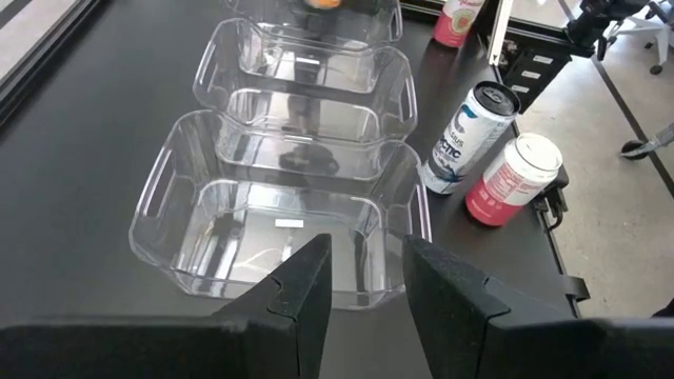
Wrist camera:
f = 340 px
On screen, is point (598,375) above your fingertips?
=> No.
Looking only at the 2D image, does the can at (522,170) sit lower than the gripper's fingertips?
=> No.
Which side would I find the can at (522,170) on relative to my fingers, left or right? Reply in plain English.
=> From the hand's current position, the can at (522,170) is to the right.
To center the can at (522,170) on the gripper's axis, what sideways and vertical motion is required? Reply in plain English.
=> In gripper coordinates, pointing the fingers straight at the can at (522,170) calls for a shift of 189 mm right and 47 mm down.
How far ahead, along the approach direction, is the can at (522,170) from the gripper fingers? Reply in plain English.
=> The forward offset of the can at (522,170) from the gripper's fingertips along the tool axis is 262 mm.
